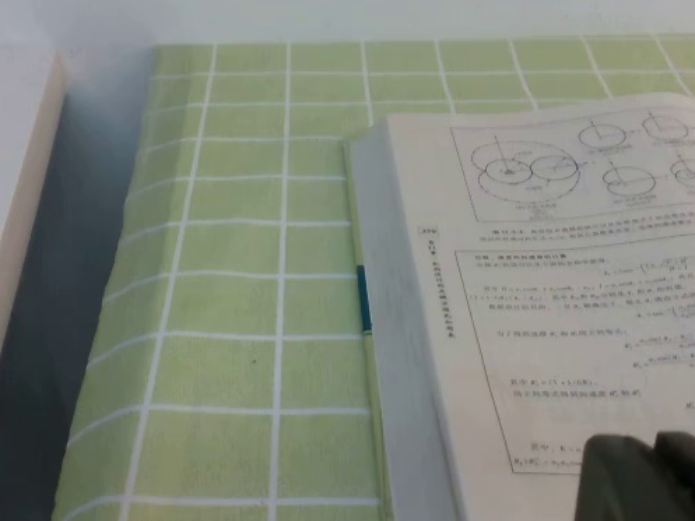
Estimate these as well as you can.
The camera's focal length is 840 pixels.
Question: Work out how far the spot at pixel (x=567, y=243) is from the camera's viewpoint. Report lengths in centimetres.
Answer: 37.6 cm

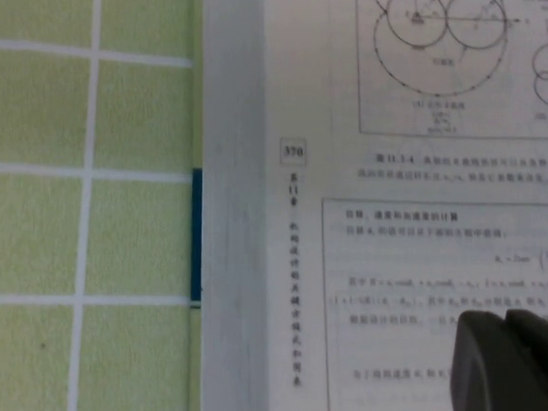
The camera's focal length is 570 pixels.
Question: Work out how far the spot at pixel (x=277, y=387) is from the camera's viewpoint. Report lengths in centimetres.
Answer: 17.4 cm

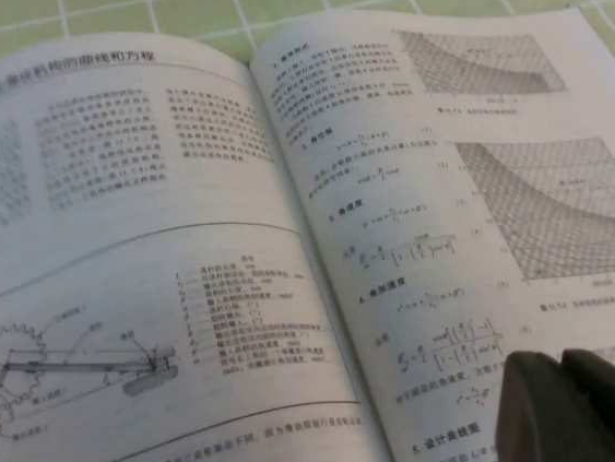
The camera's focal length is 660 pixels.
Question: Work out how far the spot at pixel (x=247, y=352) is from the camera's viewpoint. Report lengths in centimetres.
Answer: 25.4 cm

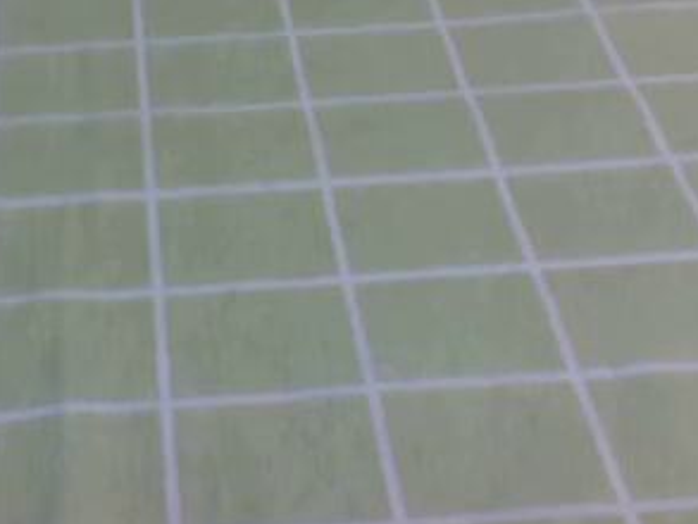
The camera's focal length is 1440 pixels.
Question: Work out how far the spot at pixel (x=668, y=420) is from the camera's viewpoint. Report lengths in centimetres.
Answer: 33.7 cm

